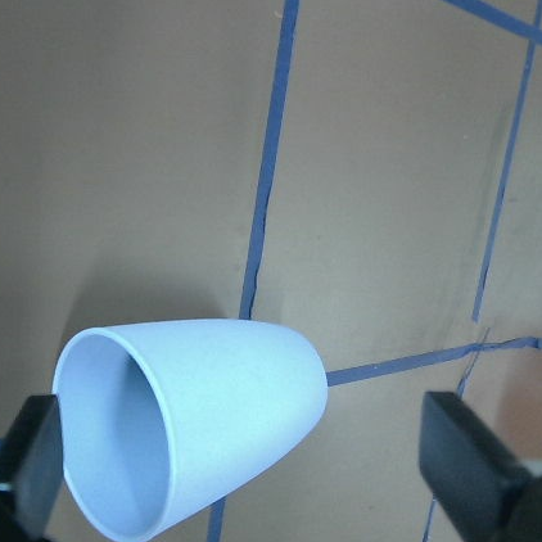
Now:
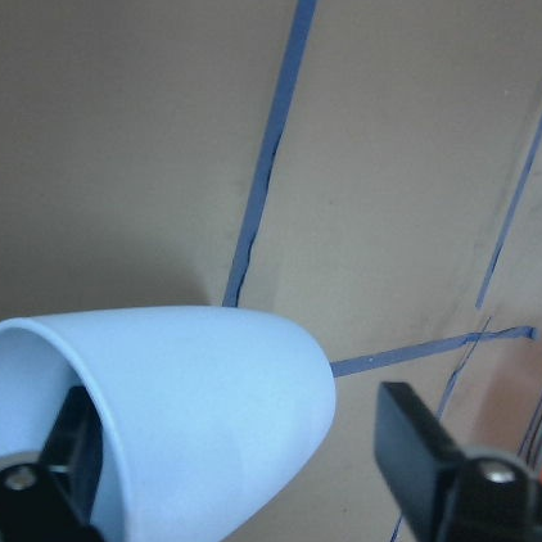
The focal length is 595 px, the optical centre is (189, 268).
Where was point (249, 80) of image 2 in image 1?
[240, 153]
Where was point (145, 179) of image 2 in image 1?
[169, 230]
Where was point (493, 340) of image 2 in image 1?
[497, 351]
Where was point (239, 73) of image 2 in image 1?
[232, 149]
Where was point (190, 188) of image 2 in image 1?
[203, 234]
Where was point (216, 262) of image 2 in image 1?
[229, 289]
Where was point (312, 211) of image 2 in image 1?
[304, 245]
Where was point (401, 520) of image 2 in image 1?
[431, 521]
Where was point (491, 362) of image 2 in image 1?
[499, 371]
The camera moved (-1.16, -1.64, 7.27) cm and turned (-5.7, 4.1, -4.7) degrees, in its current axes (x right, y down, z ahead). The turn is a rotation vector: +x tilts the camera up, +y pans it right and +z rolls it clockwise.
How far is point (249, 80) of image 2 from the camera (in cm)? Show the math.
In image 1: (240, 153)
Lens distortion: small
Corrected for the turn = (240, 153) rotated by (5.7, -4.1, 4.7) degrees = (210, 94)
Parallax in x = 210 - 249 = -39 px
Pixels from centre = 210 - 189 = 21 px
Depth = (focal length · move right - pixels from centre · move ahead) / parallax = (595 · (-1.16) - 21 · 7.27) / (-39) = (-690.2 - 152.67) / (-39) = -842.87 / (-39) = 21.6 cm
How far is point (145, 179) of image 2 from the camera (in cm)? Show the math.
In image 1: (169, 230)
Lens distortion: small
Corrected for the turn = (169, 230) rotated by (5.7, -4.1, 4.7) degrees = (131, 166)
Parallax in x = 131 - 145 = -14 px
Pixels from centre = 131 - 189 = -58 px
Depth = (focal length · move right - pixels from centre · move ahead) / parallax = (595 · (-1.16) - (-58) · 7.27) / (-14) = (-690.2 - (-421.66)) / (-14) = -268.54 / (-14) = 19.2 cm
